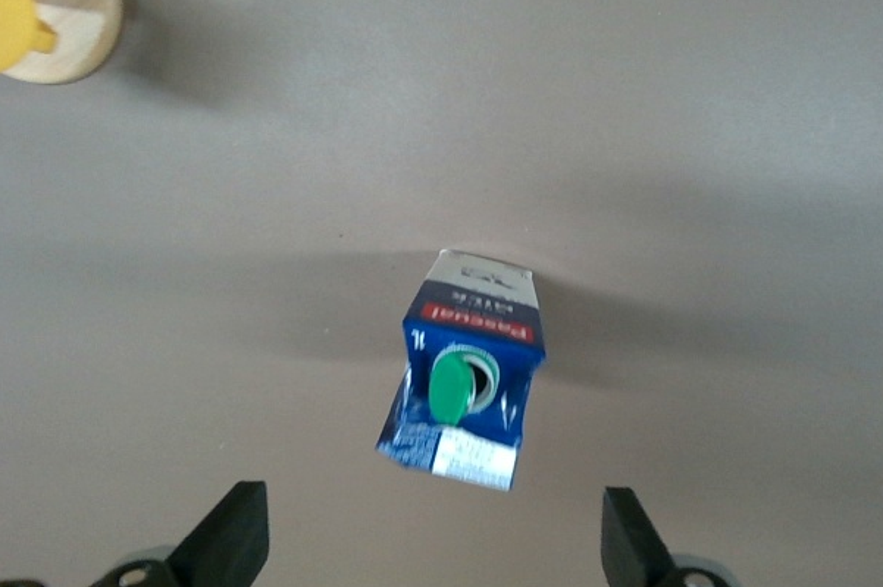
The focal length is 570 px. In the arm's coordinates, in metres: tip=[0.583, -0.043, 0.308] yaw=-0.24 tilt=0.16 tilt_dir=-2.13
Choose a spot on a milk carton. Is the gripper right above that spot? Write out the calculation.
Milk carton: pixel (467, 377)
Spot straight below the gripper: (459, 388)
Error right in the image: about 0.003 m
Error up in the image: about 0.004 m
Image right, in the arm's axes = (cos(yaw), sin(yaw)) = (cos(-0.24), sin(-0.24)) = (0.971, -0.238)
Image up, in the arm's axes = (-sin(yaw), cos(yaw)) = (0.238, 0.971)
Move = error right * image right + error up * image up = 0.003 * (0.971, -0.238) + 0.004 * (0.238, 0.971) = (0.004, 0.003) m
New position = tip + move = (0.583, -0.043) + (0.004, 0.003) = (0.587, -0.040) m
Length of the move = sqrt(0.004^2 + 0.003^2) = 0.005 m
Lined up (within 0.02 m)? 0.005 < 0.02, so yes
